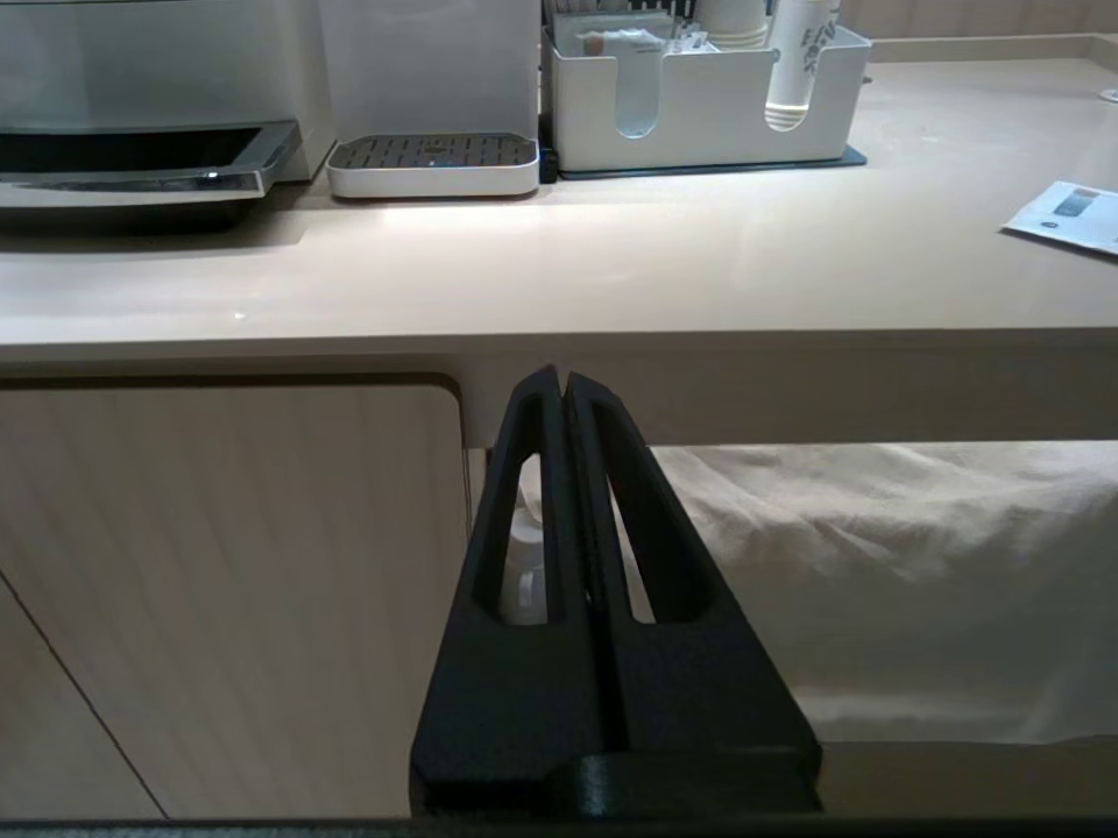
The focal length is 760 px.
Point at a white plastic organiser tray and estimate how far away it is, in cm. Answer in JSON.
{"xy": [700, 106], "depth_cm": 67.7}
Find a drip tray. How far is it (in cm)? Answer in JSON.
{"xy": [434, 165], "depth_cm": 66.2}
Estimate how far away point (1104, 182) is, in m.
0.673
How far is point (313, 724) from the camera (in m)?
0.795
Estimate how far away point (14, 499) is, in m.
0.588
